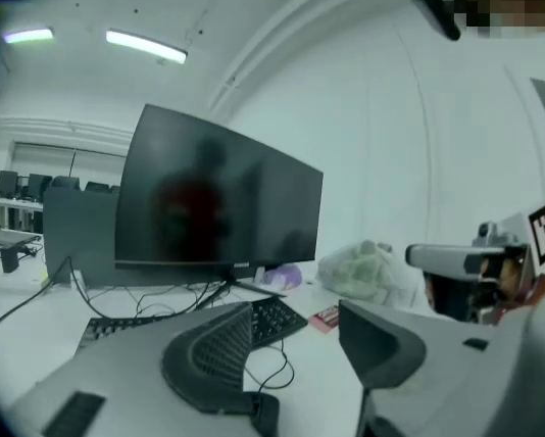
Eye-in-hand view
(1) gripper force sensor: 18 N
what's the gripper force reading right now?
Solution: The gripper force sensor reads 18 N.
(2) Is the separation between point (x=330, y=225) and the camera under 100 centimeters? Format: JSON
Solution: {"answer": true}
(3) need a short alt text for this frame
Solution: A wrist camera view of a white desk with a dark monitor, a keyboard and a plastic bag, with gripper jaws in the foreground.
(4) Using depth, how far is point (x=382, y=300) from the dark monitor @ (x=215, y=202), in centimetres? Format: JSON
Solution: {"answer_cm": 58.1}
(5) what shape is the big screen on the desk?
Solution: Wide rectangle
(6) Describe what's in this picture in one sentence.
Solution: Gripper jaws reach toward a white desk holding a switched-off monitor, a black keyboard, loose cables and a crumpled plastic bag, in a white room with ceiling lights.
